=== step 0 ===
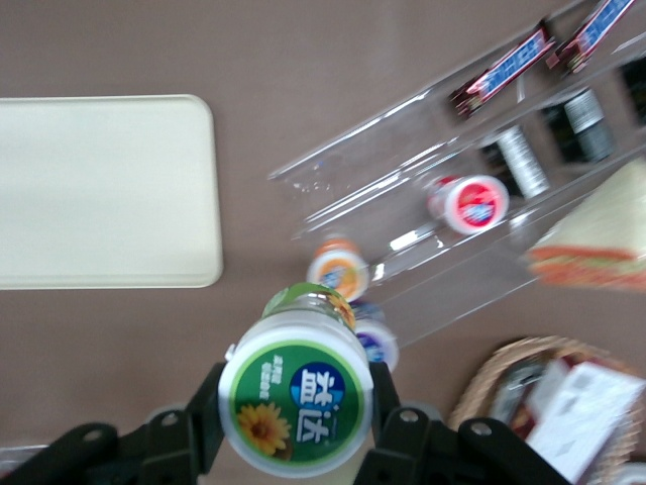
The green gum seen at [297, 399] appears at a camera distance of 13 cm.
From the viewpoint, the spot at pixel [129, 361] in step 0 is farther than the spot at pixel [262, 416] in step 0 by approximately 46 cm.
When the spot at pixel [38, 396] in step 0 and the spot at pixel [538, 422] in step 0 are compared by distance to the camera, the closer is the spot at pixel [538, 422] in step 0.
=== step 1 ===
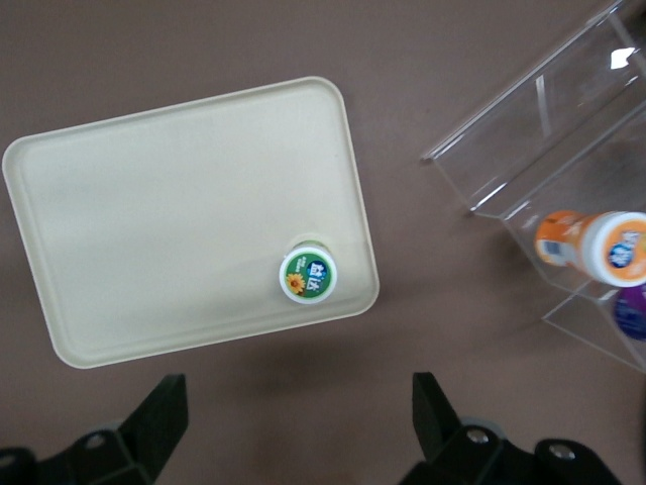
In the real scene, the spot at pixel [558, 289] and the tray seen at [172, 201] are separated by 45 cm, point to point.
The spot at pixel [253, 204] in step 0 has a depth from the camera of 55 cm.
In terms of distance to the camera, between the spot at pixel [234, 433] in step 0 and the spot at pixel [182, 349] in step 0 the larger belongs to the spot at pixel [182, 349] in step 0.
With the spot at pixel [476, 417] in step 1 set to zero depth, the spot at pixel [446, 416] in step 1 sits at -36 cm.
